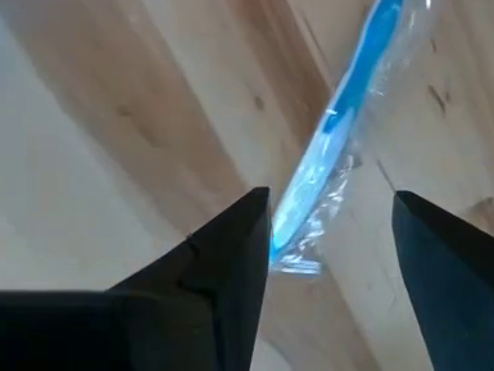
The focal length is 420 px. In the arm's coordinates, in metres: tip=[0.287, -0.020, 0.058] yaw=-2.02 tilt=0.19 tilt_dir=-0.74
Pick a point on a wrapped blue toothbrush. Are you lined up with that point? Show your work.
Wrapped blue toothbrush: at (352, 102)
Going straight down, the gripper lands at: (316, 170)
Offset right in the picture ≈ 0.013 m
Offset up in the picture ≈ 0.026 m
Picture right, in the arm's axes = (cos(yaw), sin(yaw)) = (cos(-2.02), sin(-2.02)) = (-0.434, -0.901)
Picture up, in the arm's axes = (-sin(yaw), cos(yaw)) = (0.901, -0.434)
Move = offset right * picture right + offset up * picture up = 0.013 * (-0.434, -0.901) + 0.026 * (0.901, -0.434) = (0.018, -0.023) m
New position = tip + move = (0.287, -0.020) + (0.018, -0.023) = (0.305, -0.043) m
Distance to move = sqrt(0.018^2 + (-0.023)^2) = 0.029 m
Lined up (within 0.02 m)? 0.029 >= 0.02, so no
